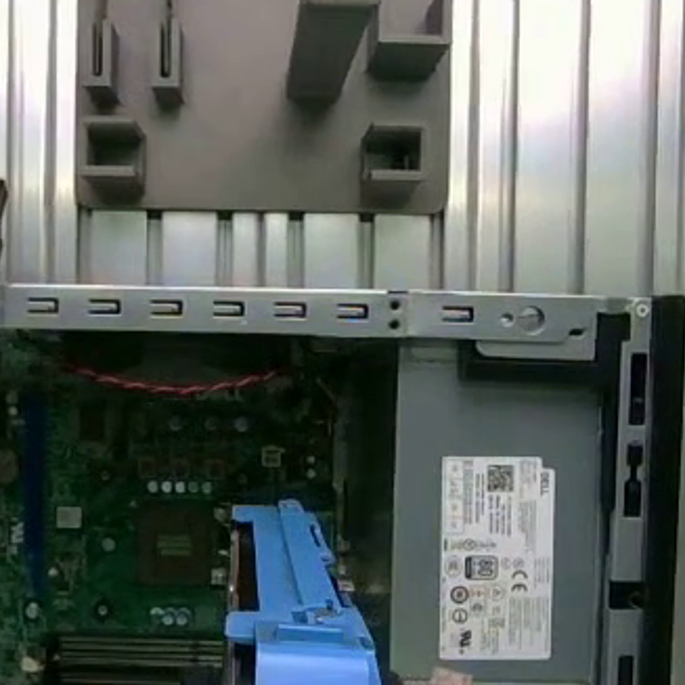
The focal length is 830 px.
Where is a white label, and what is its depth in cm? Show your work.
Pixel: (495, 587)
Edge pixels: (495, 657), (499, 456)
Size in pixels = √((499 - 495)² + (657 - 456)²) = 201 px
Real size ≈ 7.7 cm
Depth = focal length × real size / size in pixels = 830 × 7.7 / 201 = 31.8 cm
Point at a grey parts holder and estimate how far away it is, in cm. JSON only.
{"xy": [269, 7], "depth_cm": 45.7}
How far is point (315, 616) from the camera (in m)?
0.145
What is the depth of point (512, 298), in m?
0.297
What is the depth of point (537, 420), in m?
0.312
